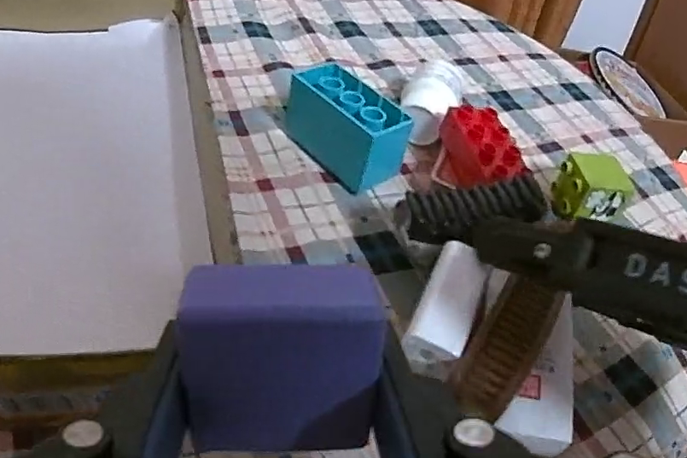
**For the purple block, is its width over 2.2 cm?**
Yes

**Need depth of the purple block from the camera. Answer in cm. Roughly is fine. Digits only.**
9

